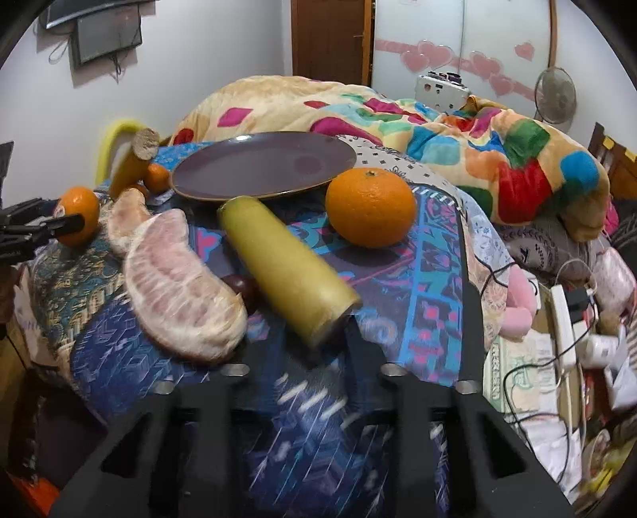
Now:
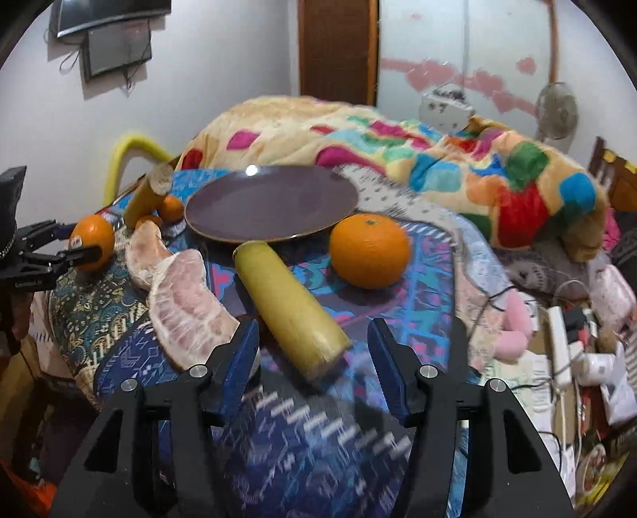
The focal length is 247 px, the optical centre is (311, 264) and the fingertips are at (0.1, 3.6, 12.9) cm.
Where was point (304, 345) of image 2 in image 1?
[304, 305]
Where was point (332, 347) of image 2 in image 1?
[340, 303]
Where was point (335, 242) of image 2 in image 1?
[332, 198]
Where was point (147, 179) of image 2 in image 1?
[131, 145]
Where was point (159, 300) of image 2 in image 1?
[134, 263]
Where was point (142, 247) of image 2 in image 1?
[123, 214]
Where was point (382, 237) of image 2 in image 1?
[384, 188]
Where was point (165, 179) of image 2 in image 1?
[150, 144]
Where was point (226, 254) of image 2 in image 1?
[213, 216]
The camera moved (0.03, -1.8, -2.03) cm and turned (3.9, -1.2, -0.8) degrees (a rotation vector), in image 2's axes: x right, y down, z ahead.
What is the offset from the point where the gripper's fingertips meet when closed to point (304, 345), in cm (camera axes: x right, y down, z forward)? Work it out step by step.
In image 1: (304, 305)
Lens distortion: too large to triangulate
Depth ≈ 11.7 cm
Right of the camera ≈ -0.4 cm
Down from the camera ≈ 4.0 cm
From the fingertips = (right, down, depth) − fingertips = (-0.4, 4.0, 11.7) − (0.1, 3.6, 12.9) = (-0.5, 0.4, -1.2) cm
Between the fingers? yes
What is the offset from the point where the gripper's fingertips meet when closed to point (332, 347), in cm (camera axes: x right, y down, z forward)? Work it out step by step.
In image 1: (340, 303)
Lens distortion: too large to triangulate
Depth ≈ 11.3 cm
Right of the camera ≈ 1.0 cm
Down from the camera ≈ 4.0 cm
From the fingertips = (right, down, depth) − fingertips = (1.0, 4.0, 11.3) − (0.1, 3.6, 12.9) = (0.9, 0.4, -1.6) cm
Between the fingers? yes
